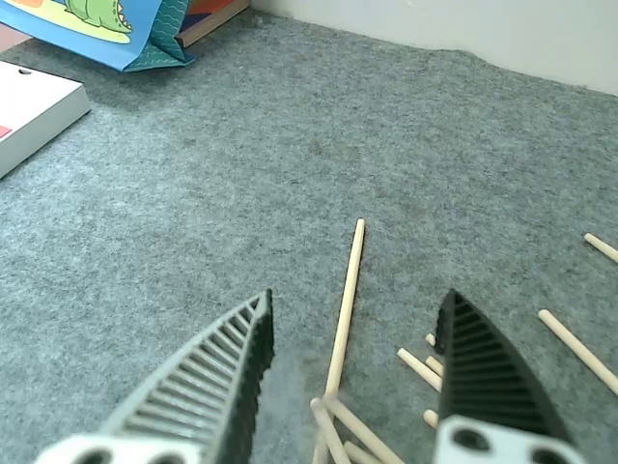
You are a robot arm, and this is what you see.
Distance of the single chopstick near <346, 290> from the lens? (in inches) 9.1 inches
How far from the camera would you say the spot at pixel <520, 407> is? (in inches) 3.1 inches
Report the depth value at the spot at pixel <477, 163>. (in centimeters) 30.9 centimeters
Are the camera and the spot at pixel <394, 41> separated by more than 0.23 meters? yep
